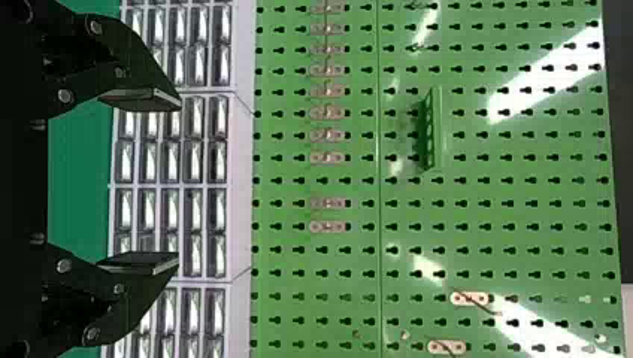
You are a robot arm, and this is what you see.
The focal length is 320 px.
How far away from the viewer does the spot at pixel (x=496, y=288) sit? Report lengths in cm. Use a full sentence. The spot at pixel (x=496, y=288) sits 67.2 centimetres from the camera.
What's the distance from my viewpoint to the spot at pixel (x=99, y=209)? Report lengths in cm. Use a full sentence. Relative to the camera, the spot at pixel (x=99, y=209) sits at a depth of 54.7 centimetres.
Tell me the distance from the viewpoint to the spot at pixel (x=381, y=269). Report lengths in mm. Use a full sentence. The spot at pixel (x=381, y=269) sits 687 millimetres from the camera.
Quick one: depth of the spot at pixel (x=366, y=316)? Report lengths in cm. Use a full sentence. The range from the camera to the spot at pixel (x=366, y=316) is 67.9 centimetres.
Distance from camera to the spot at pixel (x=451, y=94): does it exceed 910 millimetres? No
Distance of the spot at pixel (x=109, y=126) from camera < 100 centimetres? Yes
